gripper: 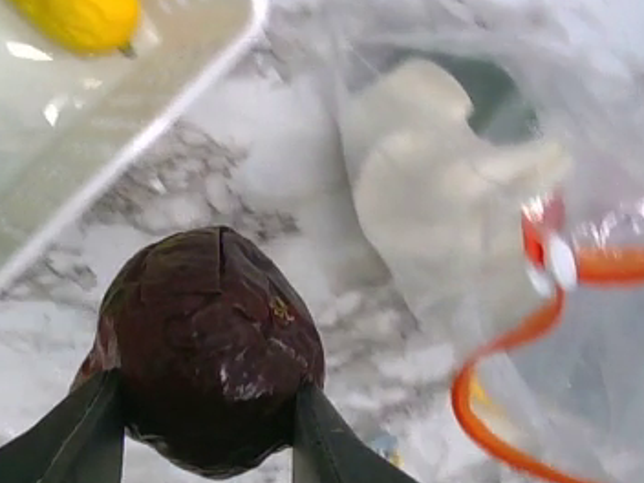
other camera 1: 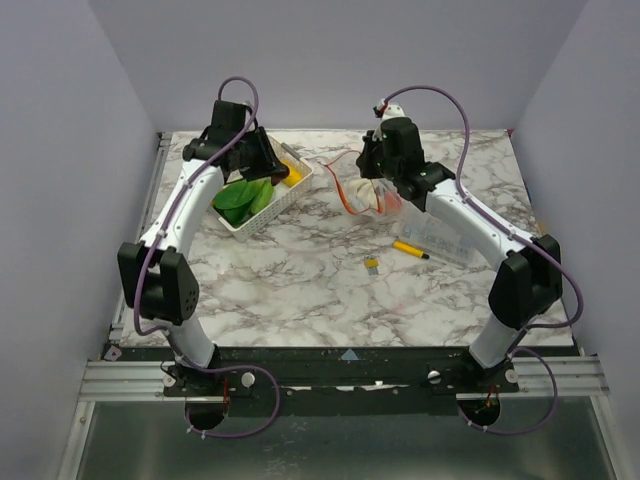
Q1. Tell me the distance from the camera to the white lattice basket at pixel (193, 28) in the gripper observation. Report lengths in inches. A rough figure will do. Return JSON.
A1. {"value_in": 13}

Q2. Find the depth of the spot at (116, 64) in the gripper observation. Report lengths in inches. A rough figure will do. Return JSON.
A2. {"value_in": 13}

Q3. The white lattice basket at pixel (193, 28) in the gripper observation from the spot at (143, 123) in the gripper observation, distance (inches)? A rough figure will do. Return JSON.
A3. {"value_in": 3}

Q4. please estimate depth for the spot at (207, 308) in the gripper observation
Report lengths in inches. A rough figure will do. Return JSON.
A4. {"value_in": 5}

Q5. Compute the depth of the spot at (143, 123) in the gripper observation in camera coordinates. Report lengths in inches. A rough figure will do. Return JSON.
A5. {"value_in": 11}

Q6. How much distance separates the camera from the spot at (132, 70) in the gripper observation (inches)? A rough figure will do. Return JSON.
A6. {"value_in": 13}

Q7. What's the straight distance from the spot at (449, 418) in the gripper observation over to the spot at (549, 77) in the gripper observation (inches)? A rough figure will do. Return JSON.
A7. {"value_in": 10}

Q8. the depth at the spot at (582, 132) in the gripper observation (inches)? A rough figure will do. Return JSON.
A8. {"value_in": 21}

